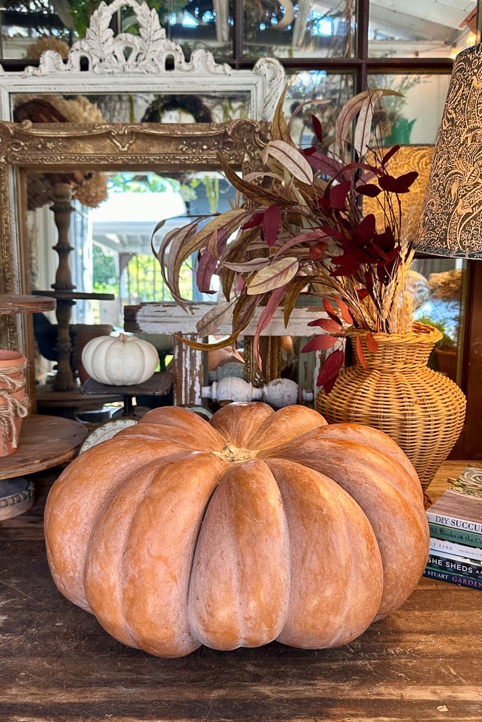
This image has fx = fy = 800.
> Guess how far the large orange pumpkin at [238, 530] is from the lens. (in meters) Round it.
Around 0.85 m
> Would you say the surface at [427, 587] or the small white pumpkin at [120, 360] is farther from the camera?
The small white pumpkin at [120, 360]
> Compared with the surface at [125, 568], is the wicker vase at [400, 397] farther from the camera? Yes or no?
Yes
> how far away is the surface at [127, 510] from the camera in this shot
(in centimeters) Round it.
Around 87 cm
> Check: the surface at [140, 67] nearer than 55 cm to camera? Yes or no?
No
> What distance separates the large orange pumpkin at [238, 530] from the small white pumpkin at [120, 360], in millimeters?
Around 484 mm
